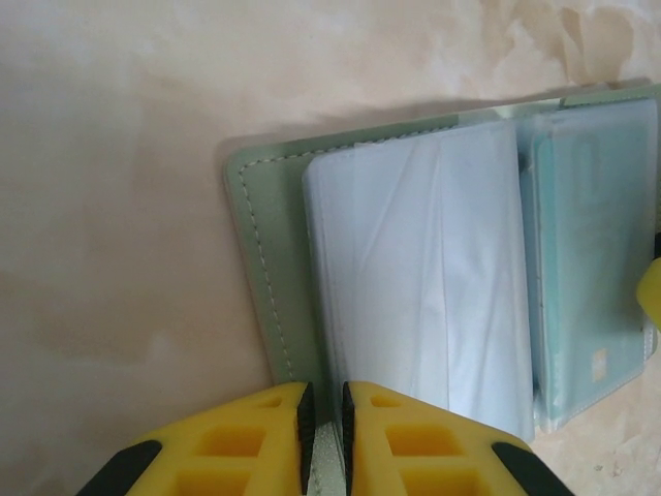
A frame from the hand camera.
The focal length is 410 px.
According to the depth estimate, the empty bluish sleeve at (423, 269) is 9.8 cm from the camera.
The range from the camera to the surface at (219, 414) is 7.3 cm.
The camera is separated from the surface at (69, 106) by 6.7 cm.
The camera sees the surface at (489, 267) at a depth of 10.8 cm.
